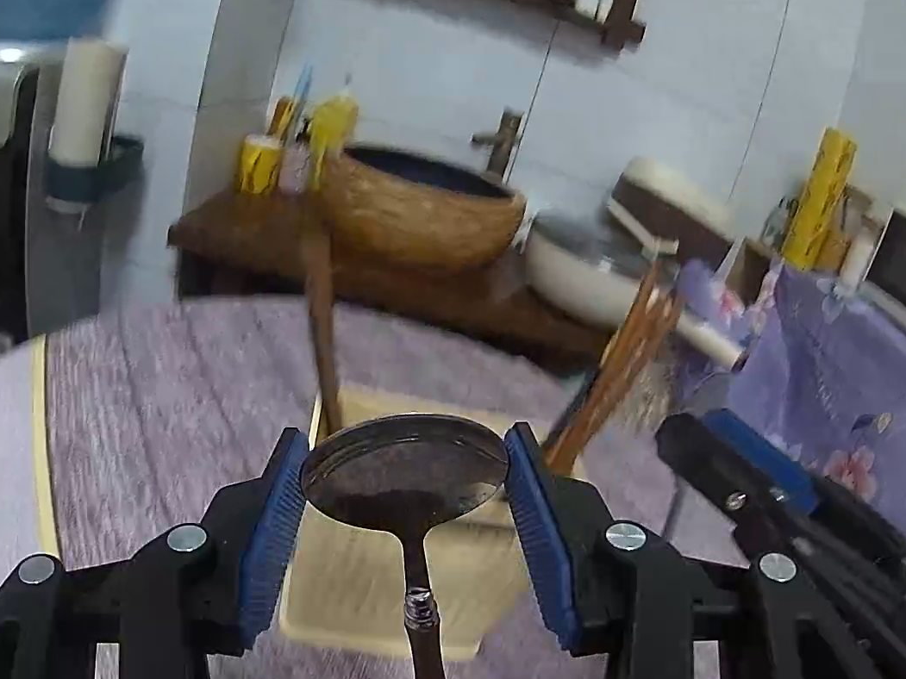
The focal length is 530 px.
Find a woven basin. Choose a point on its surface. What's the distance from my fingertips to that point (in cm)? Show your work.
Where the fingertips would meet: at (405, 439), depth ≈ 13.1 cm
Woven basin: at (406, 207), depth ≈ 79.7 cm
Ahead = object depth − fingertip depth = 79.7 − 13.1 = 66.6 cm
Right of the fingertips ≈ 0.1 cm
Down from the fingertips ≈ -17.9 cm
Total distance = √(ahead² + right² + down²) = √(66.6² + 0.1² + (-17.9)²) = 69.0 cm
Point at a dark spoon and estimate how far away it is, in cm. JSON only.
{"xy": [402, 476], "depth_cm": 11.3}
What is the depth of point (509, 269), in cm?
100.7
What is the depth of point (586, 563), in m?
0.073
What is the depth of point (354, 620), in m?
0.265
